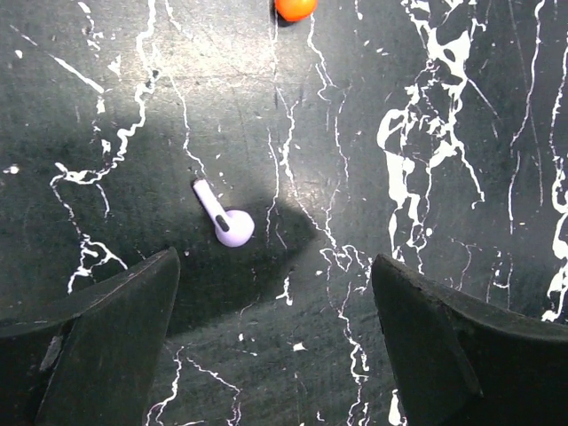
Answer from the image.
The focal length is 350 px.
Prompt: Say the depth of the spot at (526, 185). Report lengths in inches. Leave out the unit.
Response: 8.7

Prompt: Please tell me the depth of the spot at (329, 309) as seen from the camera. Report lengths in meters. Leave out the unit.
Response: 0.188

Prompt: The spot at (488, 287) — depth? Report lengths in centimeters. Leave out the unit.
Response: 23.1

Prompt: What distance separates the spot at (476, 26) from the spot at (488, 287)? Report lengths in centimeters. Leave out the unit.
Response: 16.0

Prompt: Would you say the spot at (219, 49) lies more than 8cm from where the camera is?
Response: yes

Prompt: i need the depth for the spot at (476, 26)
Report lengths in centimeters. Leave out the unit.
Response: 17.8

